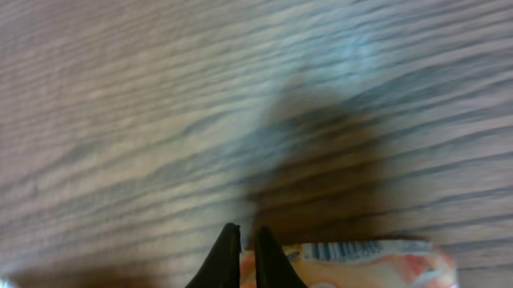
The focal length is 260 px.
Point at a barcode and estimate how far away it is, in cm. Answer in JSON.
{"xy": [330, 252], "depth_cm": 10.6}
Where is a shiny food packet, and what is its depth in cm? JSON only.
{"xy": [387, 263], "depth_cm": 10.0}
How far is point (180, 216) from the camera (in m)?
0.125
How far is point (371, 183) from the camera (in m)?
0.102
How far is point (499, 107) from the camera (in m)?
0.089
